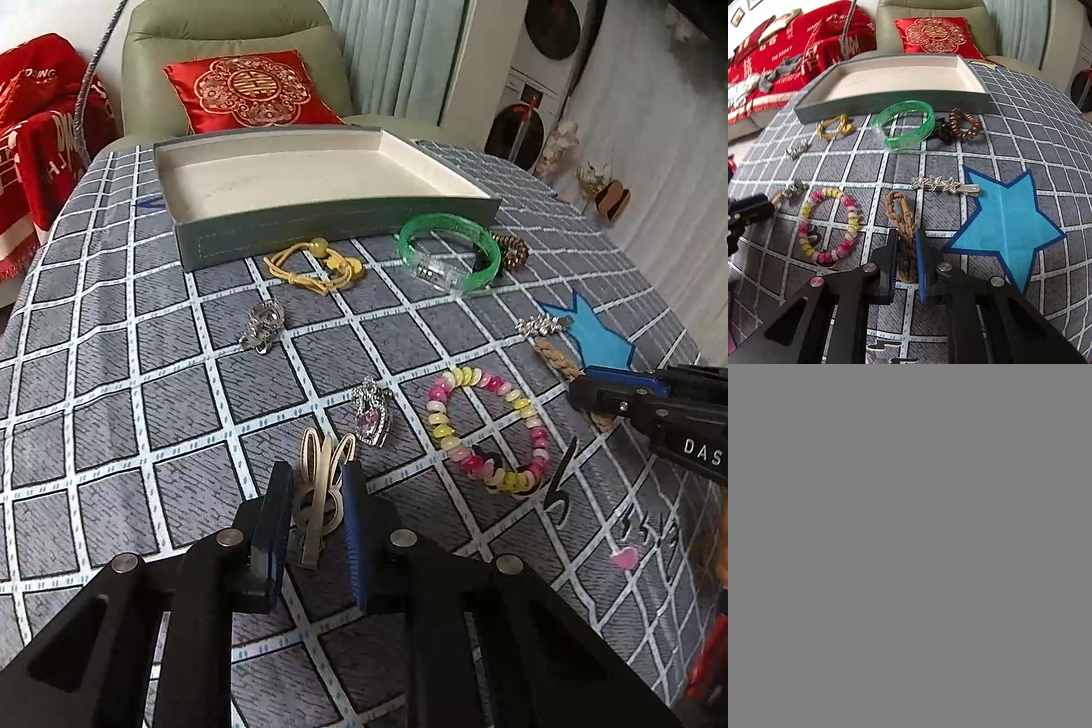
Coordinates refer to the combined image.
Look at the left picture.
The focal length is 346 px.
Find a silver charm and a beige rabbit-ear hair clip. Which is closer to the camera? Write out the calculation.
Silver charm: pixel (264, 325), depth ≈ 17.3 cm
Beige rabbit-ear hair clip: pixel (320, 491), depth ≈ 12.5 cm
Comparison: 12.5 < 17.3
Closer to the camera: beige rabbit-ear hair clip
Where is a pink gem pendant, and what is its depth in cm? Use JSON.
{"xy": [373, 416], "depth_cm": 14.9}
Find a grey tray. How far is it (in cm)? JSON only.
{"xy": [337, 216], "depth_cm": 21.0}
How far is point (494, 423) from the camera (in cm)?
15.9
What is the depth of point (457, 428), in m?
0.155
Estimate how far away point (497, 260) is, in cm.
20.6
